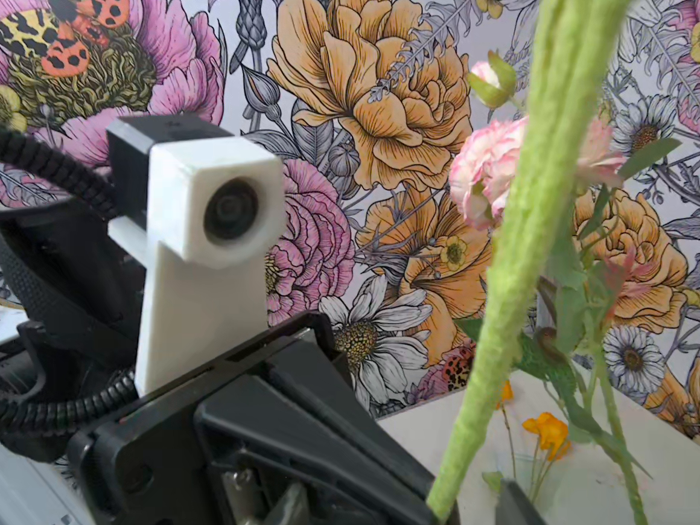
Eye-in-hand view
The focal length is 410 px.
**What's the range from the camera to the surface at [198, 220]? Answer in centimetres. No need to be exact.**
approximately 11 cm

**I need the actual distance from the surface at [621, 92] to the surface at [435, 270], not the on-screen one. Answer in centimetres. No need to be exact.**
approximately 42 cm

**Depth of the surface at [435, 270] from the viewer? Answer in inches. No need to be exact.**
approximately 30 in

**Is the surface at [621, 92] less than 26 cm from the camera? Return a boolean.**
false

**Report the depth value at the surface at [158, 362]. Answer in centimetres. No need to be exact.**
approximately 14 cm

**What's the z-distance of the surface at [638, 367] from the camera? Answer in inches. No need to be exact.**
approximately 26 in

